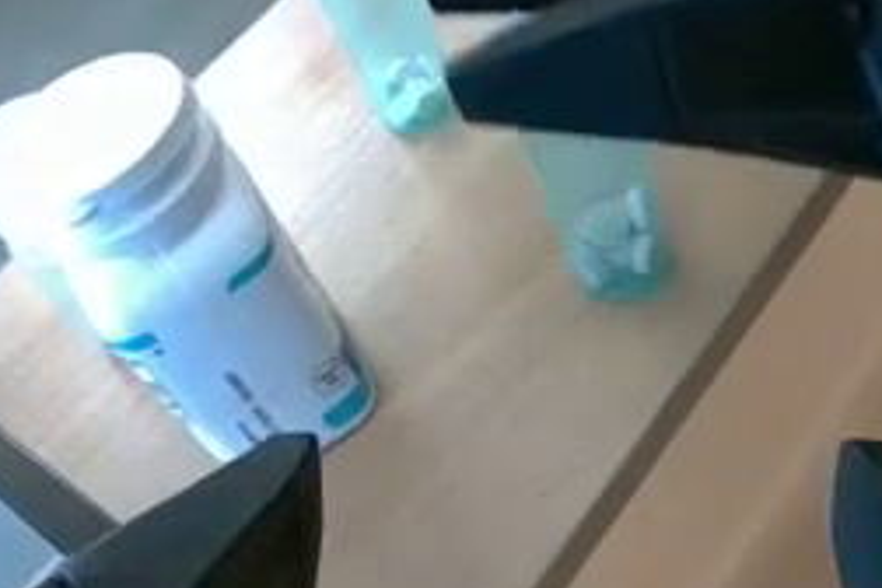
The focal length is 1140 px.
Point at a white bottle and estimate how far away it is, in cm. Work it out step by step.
Pixel: (197, 292)
Edge pixels: (95, 327), (268, 214)
Span in pixels = √((268 − 95)² + (327 − 214)²) = 207 px
Physical span ≈ 3.7 cm
Depth = focal length × physical span ÷ span in pixels = 1140 × 3.7 ÷ 207 = 20.4 cm
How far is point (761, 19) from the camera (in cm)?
15.9
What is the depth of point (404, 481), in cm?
23.4
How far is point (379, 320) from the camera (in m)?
0.265
